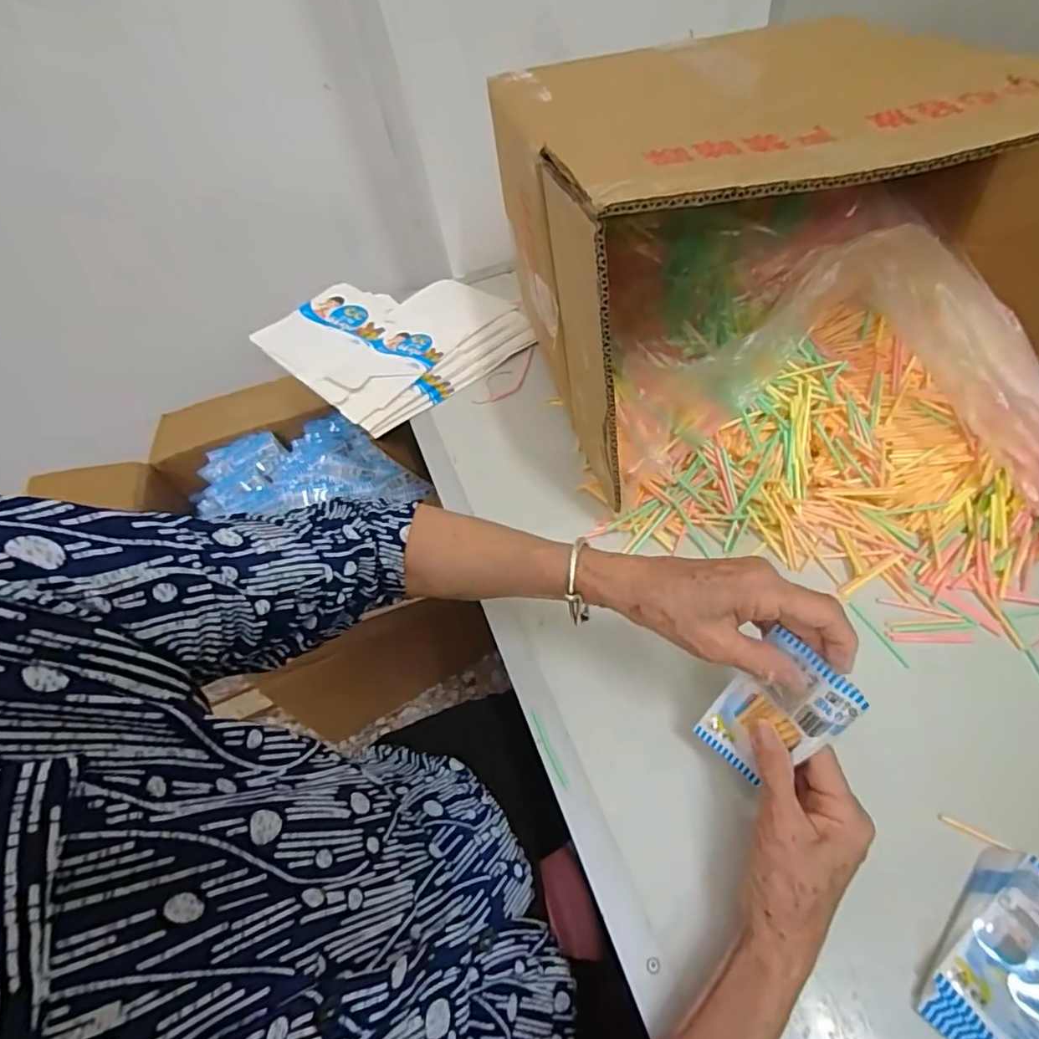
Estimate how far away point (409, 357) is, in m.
0.710
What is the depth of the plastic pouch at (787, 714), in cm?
34.5
